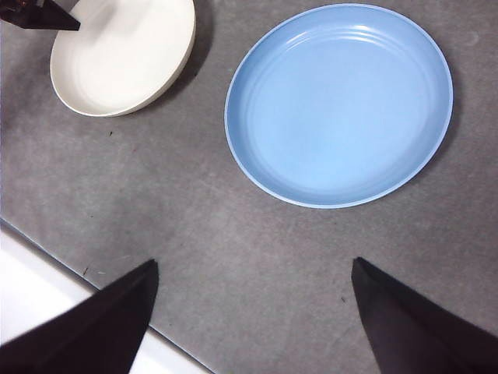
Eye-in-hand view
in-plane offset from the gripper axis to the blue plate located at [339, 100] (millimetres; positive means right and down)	(80, -26)
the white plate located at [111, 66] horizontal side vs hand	left
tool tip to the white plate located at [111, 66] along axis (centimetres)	35.2
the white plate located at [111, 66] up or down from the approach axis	up
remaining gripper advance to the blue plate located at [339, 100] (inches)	9.4
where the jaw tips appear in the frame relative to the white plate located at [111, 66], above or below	below
